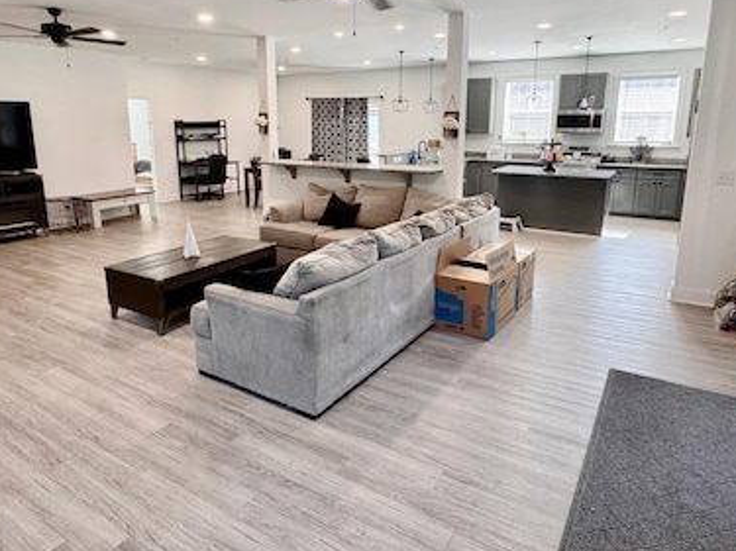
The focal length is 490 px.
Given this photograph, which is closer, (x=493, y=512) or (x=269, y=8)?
(x=493, y=512)

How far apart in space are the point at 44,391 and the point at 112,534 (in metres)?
1.41

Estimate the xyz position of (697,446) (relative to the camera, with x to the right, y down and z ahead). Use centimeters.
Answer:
(167, 85, 266)

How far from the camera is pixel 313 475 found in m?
2.40

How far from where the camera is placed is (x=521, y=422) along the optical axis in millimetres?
2828

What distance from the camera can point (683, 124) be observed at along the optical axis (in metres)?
8.30

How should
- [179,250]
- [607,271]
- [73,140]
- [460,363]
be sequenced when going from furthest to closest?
[73,140] → [607,271] → [179,250] → [460,363]

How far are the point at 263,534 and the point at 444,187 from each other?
448 cm

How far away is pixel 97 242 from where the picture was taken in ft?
22.0

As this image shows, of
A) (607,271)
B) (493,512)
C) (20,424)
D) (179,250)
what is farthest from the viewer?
(607,271)

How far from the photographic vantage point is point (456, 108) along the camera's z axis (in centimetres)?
549

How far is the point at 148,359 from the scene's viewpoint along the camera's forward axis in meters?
3.44

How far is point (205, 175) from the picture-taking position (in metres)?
10.0

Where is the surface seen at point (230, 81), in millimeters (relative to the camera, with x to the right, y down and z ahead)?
(-3130, -4456, 10703)

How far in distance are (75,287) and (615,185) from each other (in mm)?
8290

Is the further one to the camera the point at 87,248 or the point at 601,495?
the point at 87,248

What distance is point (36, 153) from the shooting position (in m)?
6.98

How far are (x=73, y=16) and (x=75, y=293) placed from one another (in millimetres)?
3114

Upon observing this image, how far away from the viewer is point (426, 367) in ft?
11.1

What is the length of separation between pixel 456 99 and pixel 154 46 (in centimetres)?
487

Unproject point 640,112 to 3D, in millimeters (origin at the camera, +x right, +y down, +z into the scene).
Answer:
(4856, -2954, 8645)

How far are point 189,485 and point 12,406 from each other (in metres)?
1.37

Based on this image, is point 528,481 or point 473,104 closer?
point 528,481
